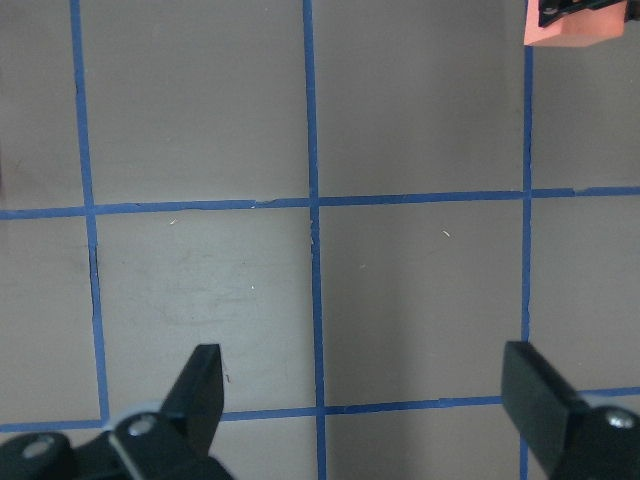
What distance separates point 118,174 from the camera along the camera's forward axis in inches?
19.62

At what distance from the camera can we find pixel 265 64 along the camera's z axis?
0.497 m

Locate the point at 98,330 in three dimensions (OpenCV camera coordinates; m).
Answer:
(-0.252, 0.101, 0.512)

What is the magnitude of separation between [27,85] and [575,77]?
23.20 inches

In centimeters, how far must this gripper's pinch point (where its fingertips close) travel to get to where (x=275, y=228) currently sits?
36.5

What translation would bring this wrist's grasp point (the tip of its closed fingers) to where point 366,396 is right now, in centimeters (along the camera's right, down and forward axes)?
(3.3, 14.3, 37.9)

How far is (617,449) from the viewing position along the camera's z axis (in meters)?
0.089

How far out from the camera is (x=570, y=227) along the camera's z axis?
534 mm

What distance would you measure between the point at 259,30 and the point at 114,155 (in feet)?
0.666

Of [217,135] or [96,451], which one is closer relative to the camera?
[96,451]

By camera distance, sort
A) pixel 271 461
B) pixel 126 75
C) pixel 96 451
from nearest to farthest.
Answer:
pixel 96 451 → pixel 126 75 → pixel 271 461

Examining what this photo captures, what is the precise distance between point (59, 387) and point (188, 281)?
186mm

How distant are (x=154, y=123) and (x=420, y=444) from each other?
18.47 inches

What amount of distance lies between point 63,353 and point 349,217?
34.8cm

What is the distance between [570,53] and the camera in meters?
0.515

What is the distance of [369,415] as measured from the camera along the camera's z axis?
0.540 metres

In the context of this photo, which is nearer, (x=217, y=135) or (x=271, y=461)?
(x=217, y=135)

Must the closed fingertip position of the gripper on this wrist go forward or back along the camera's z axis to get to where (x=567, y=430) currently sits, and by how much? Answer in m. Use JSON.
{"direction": "back", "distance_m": 0.053}

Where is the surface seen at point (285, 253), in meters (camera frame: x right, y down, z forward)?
(-0.047, 0.017, 0.517)

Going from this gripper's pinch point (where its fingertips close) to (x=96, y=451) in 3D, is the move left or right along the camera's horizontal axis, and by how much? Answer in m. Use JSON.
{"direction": "left", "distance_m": 0.060}

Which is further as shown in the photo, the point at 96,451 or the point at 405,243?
the point at 405,243

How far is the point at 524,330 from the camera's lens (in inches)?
21.33

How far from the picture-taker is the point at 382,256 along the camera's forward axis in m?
0.524

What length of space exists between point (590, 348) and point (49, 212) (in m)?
0.628

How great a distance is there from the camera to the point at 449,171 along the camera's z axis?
1.704ft

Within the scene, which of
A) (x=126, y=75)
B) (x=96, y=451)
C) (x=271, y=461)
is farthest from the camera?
(x=271, y=461)

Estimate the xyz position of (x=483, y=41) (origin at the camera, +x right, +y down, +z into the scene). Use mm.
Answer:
(169, -215, 508)
